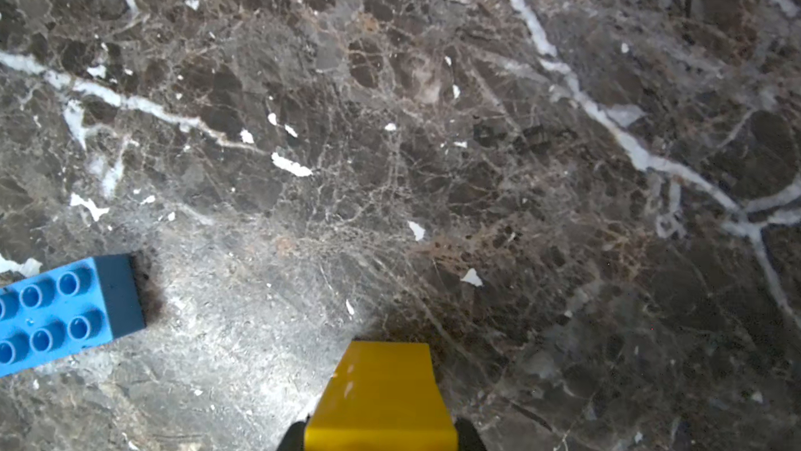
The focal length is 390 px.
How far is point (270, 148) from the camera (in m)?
0.16
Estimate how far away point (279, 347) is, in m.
0.16
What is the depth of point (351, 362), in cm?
13.0
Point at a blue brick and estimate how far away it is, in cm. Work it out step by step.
Position in the image: (45, 318)
Edge pixels: (31, 277), (58, 358)
Span in pixels = sqrt((58 - 31)^2 + (358 - 277)^2) = 85 px
Physical span: about 3.1 cm
Depth = focal length * physical span / span in pixels = 390 * 3.1 / 85 = 14.2 cm
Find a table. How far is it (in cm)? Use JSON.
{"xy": [424, 104], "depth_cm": 15.8}
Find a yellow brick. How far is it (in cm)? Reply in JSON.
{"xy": [380, 390], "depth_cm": 10.6}
